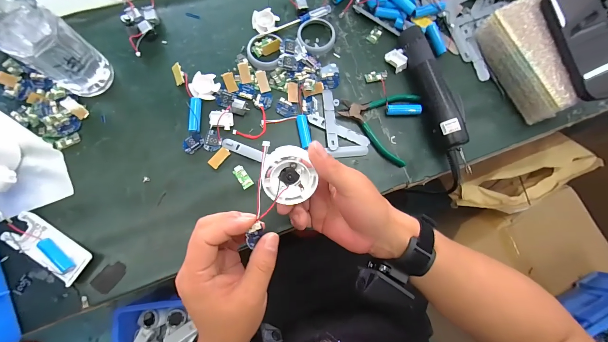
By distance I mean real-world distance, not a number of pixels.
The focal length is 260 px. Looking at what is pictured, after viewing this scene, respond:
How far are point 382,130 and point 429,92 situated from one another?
0.271 feet

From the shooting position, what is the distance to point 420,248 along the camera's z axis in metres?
0.269

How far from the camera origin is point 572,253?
27.27 inches

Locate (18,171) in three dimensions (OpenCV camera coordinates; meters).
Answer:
(-0.367, 0.000, 0.335)

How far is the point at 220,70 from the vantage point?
38.5 centimetres

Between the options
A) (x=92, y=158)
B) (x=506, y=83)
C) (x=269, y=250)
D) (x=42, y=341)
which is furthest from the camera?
(x=42, y=341)

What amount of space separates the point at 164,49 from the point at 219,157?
0.187 m

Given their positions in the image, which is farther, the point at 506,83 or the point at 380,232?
the point at 506,83

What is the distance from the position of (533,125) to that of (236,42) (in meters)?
0.467

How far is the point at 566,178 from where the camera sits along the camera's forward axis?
0.676 m

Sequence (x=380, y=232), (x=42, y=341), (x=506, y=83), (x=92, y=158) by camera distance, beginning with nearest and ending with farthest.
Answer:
(x=380, y=232)
(x=92, y=158)
(x=506, y=83)
(x=42, y=341)

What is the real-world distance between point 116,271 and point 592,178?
53.83 inches

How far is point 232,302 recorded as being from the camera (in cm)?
23.2

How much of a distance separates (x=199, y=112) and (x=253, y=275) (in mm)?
244

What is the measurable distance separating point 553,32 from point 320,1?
1.106 ft

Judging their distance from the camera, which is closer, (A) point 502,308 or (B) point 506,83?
(A) point 502,308

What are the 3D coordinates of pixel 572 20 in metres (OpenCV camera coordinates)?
(0.409, -0.229, 0.397)

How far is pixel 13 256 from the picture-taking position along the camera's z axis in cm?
32.0

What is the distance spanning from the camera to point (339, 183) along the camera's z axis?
0.815 feet

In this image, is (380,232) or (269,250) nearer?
(269,250)

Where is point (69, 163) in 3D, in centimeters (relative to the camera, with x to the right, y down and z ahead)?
(-31.4, -1.0, 34.9)

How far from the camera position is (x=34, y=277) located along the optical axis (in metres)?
0.320

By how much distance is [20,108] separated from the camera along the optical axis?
0.354 m
